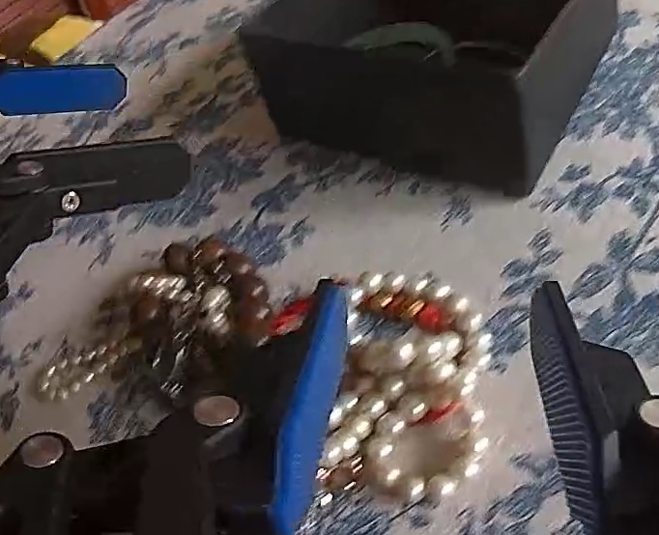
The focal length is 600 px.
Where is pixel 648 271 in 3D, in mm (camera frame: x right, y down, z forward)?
(103, 5, 174)

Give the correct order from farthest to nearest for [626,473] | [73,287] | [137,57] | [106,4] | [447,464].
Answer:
1. [106,4]
2. [137,57]
3. [73,287]
4. [447,464]
5. [626,473]

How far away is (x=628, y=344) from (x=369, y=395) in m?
0.078

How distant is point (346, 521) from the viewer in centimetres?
15.7

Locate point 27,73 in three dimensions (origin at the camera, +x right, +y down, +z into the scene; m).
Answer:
(-0.120, -0.067, 0.200)

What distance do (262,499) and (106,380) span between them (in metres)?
0.155

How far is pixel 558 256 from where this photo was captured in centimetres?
19.0

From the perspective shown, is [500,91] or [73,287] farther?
[73,287]

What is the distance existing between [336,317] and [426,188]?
122 millimetres

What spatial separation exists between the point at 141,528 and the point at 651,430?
0.068 m

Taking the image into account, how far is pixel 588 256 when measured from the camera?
0.608ft

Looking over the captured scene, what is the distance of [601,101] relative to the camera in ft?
0.752

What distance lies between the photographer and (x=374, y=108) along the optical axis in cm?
21.7

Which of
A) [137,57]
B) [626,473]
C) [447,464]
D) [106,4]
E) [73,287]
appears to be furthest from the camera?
[106,4]

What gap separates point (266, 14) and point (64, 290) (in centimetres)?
15.1

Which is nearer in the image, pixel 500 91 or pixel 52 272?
pixel 500 91

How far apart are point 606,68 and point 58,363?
272 millimetres

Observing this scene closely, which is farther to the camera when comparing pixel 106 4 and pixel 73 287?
pixel 106 4

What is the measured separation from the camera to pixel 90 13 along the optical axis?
0.906 metres

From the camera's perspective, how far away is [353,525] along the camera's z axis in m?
0.156

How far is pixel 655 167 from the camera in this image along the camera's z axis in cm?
19.8

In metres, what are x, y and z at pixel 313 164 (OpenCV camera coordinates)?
(-0.007, -0.044, 0.255)

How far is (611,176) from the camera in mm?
203
